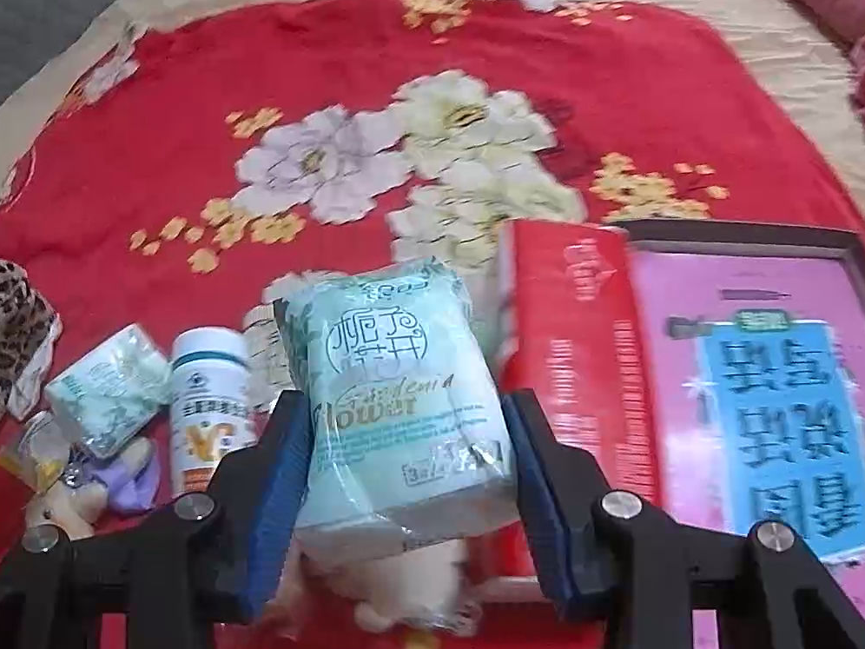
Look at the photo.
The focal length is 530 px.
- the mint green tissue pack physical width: 40 millimeters
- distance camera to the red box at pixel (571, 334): 224 millimeters
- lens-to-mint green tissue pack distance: 101 millimeters
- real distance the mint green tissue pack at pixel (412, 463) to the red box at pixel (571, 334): 142 millimeters
